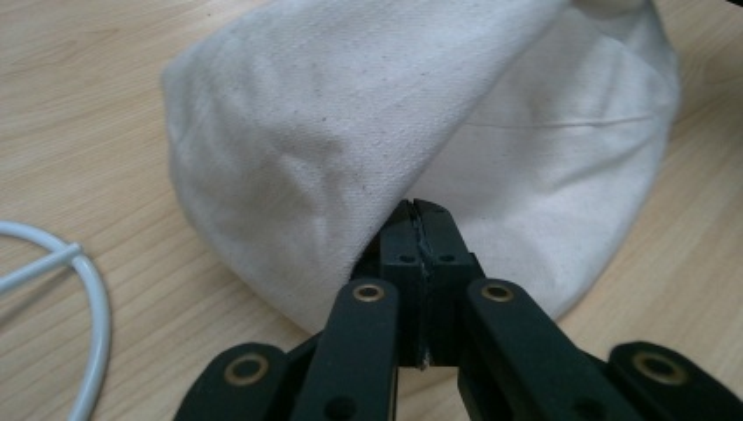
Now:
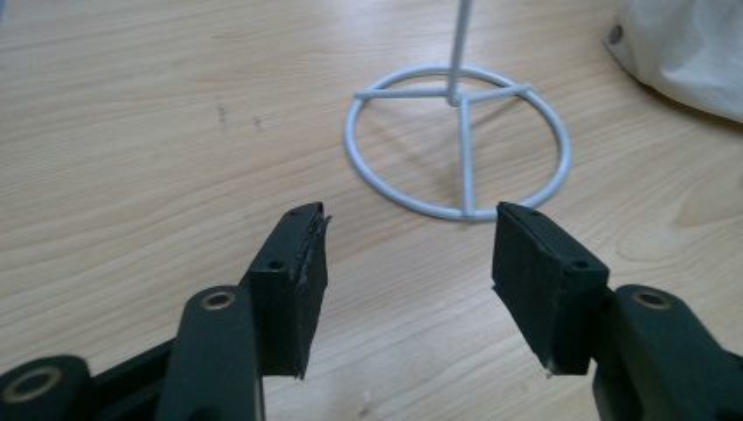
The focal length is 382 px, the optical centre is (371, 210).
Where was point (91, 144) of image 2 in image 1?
out of view
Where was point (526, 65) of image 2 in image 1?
[119, 185]
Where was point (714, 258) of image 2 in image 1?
out of view
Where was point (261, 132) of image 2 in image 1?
out of view
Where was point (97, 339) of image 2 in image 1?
out of view
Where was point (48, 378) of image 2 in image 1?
on the gripper
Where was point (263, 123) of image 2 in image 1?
out of view
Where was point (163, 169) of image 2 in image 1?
out of view
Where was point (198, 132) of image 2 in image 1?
out of view
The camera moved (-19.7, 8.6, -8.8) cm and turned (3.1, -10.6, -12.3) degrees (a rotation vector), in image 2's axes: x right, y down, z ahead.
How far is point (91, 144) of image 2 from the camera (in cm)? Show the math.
Same point in image 1: out of view, so can't triangulate
Estimated depth ≈ 23.5 cm
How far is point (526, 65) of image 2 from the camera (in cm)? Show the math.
Same point in image 1: (119, 185)
Lens distortion: small
With the camera's turn undone = (119, 185) rotated by (-3.1, 10.6, 12.3) degrees = (218, 166)
Shift in x = 218 - 526 = -308 px
Pixels from centre = 218 - 371 = -153 px
Depth = (focal length × move right - pixels from centre × move ahead) / shift = (382 × (-19.7) - (-153) × (-8.8)) / (-308) = (-7525.4 - 1346.4) / (-308) = -8871.8 / (-308) = 28.8 cm
